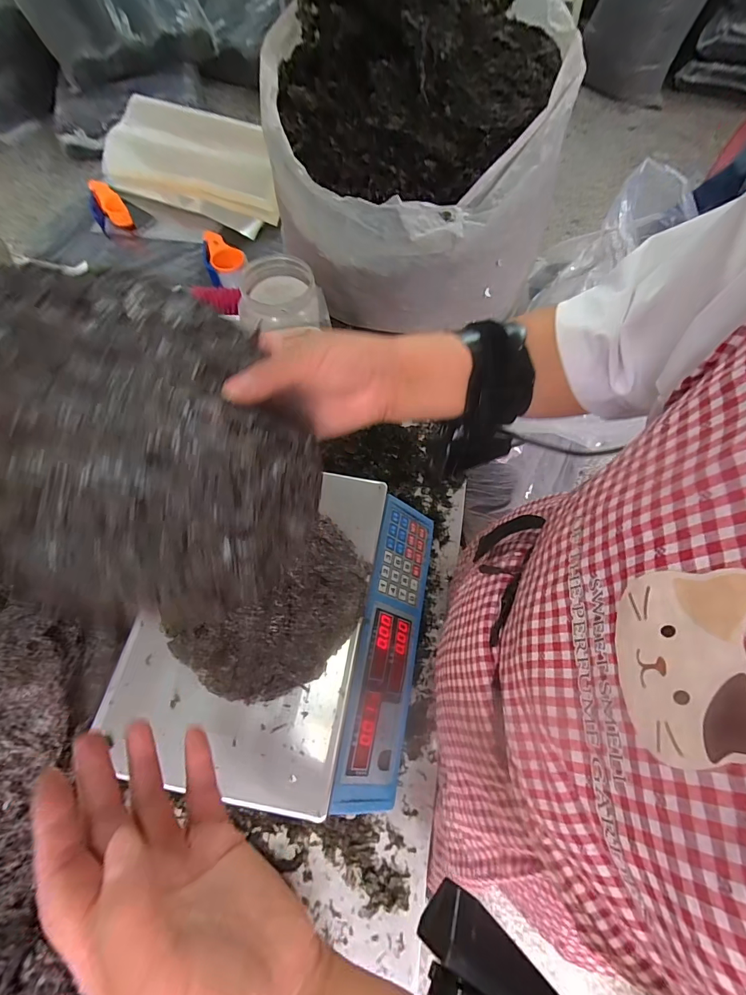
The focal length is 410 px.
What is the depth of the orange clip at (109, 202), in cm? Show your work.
Edges: (93, 179), (129, 231)
Actual size: about 16.1 cm
Size in the image = sqrt((129 - 93)^2 + (231 - 179)^2) = 63 px
Depth = focal length * actual size / size in the image = 410 * 16.1 / 63 = 104.8 cm
